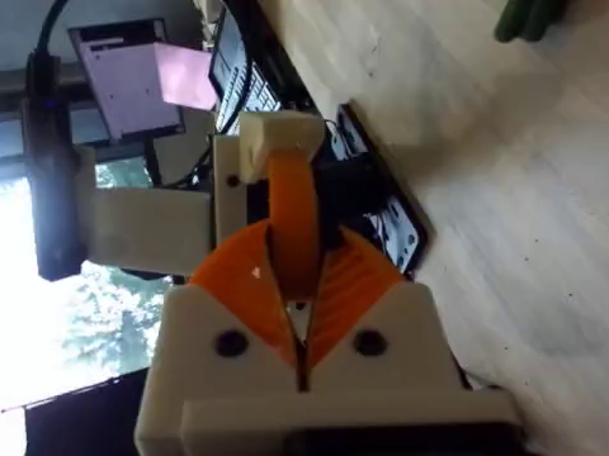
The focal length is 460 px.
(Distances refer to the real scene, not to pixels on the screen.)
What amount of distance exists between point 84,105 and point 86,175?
2.947 meters

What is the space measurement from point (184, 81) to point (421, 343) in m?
2.071

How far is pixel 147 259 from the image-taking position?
332mm

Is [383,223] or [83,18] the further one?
[83,18]

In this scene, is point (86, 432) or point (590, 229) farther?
point (86, 432)

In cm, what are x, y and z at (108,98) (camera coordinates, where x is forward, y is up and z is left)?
(205.5, 58.6, 88.2)

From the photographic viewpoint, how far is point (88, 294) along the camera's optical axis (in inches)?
126.29

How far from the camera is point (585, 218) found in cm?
27.8

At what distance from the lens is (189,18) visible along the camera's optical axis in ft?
8.163

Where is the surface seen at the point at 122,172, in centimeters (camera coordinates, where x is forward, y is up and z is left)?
(342.2, 41.3, 135.9)

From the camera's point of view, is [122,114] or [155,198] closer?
[155,198]

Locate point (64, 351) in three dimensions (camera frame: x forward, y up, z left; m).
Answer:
(3.087, -0.834, 1.618)

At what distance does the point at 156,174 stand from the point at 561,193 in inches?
116.46

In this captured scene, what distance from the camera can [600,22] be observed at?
24.8cm

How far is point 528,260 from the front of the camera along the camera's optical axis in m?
0.326

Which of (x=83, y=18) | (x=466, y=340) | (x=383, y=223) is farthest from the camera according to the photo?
(x=83, y=18)

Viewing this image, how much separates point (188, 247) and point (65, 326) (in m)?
3.256

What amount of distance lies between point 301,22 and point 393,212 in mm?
329

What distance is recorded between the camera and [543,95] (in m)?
0.290

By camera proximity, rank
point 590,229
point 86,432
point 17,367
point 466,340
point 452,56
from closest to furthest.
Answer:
1. point 590,229
2. point 452,56
3. point 466,340
4. point 86,432
5. point 17,367

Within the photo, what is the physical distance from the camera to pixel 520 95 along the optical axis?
30.6 cm

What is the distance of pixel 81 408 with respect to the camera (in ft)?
5.772

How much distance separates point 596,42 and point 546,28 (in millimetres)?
27
